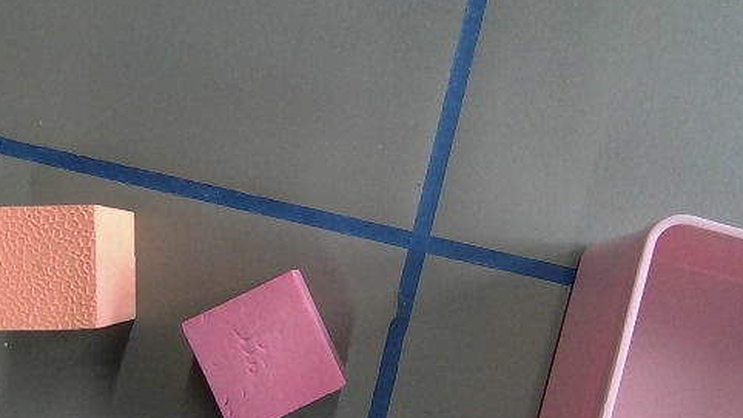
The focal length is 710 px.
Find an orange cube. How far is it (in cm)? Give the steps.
Location: (54, 264)
Opposite edges: (55, 205), (55, 329)
Span in the image = 329 - 205 = 124 px
Actual span ~ 5.9 cm
Distance = focal length * actual span / span in the image = 710 * 5.9 / 124 = 33.8 cm
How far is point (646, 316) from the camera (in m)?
0.388
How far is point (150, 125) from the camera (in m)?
0.402
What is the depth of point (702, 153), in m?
0.389
